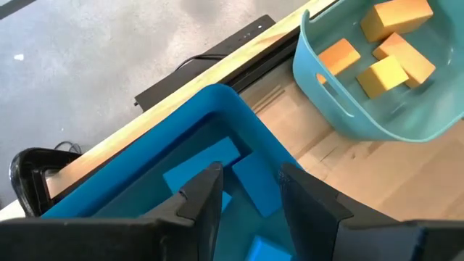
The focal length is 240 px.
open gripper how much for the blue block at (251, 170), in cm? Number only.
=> 2.9
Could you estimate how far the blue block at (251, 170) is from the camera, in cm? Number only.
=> 22.4
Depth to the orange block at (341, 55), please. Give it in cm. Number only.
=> 25.5
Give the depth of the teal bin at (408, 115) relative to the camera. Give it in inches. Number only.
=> 10.1
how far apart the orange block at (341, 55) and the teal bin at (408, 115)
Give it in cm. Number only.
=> 10.0
